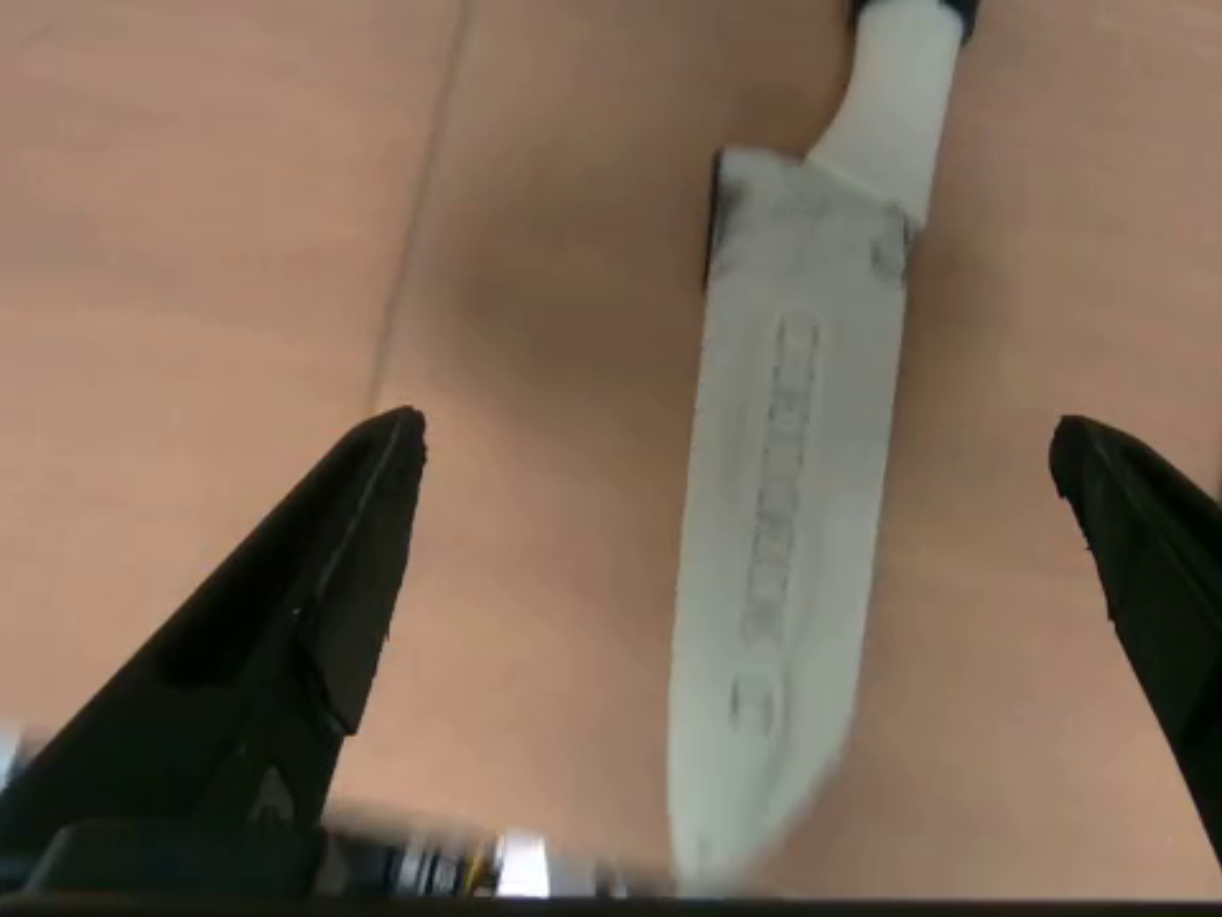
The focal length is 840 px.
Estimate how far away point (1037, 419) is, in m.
0.189
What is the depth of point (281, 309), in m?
0.185
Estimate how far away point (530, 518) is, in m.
0.184
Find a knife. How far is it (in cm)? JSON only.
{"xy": [821, 215], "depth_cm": 17.6}
